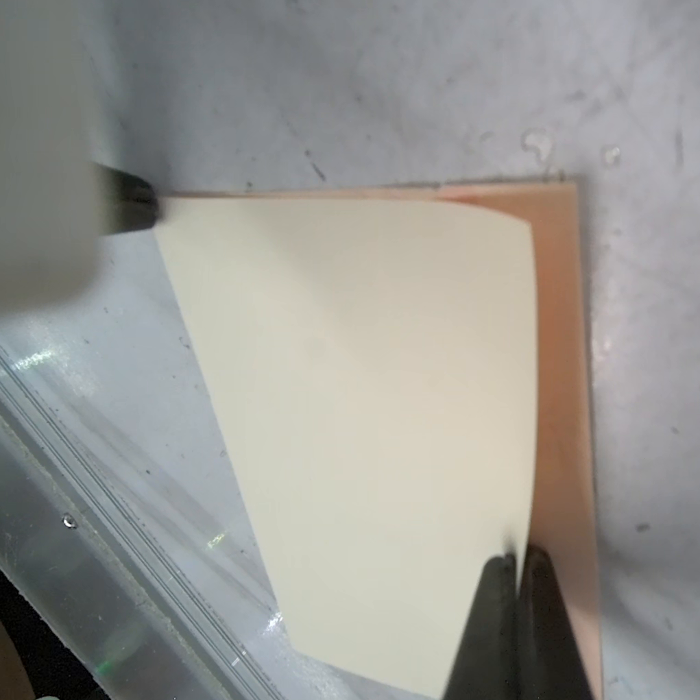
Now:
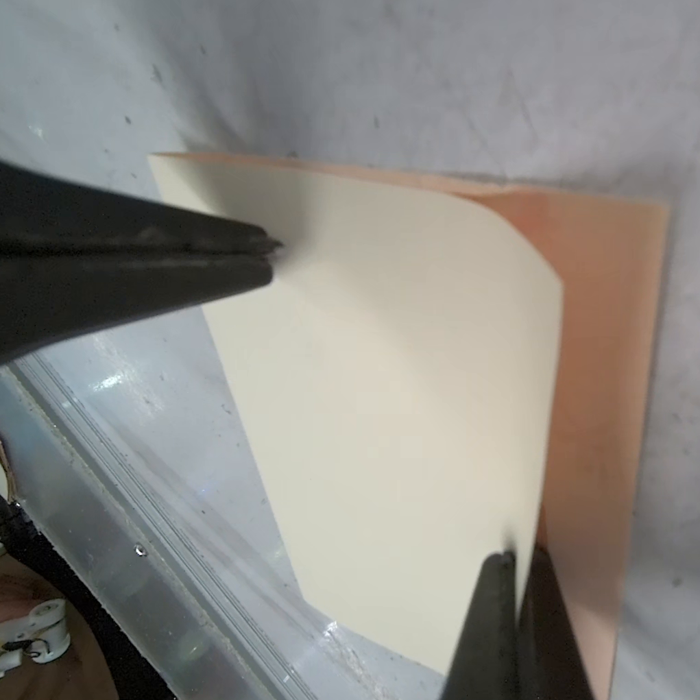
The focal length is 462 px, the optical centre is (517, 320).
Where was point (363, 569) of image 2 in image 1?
[340, 519]
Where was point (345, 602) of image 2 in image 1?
[314, 560]
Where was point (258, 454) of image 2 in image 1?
[222, 390]
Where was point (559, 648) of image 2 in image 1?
on the gripper
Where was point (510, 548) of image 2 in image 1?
on the gripper
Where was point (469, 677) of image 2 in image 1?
on the gripper
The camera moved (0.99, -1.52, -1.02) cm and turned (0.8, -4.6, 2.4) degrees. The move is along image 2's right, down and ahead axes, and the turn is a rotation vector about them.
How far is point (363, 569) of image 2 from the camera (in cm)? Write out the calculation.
Match in image 1: (340, 519)
Lens distortion: small, but non-square pixels can throw off triangulation
Depth by eye ≈ 13.2 cm
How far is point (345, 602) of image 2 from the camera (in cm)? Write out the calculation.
Match in image 1: (314, 560)
Lens distortion: small, but non-square pixels can throw off triangulation
Depth by eye ≈ 14.8 cm
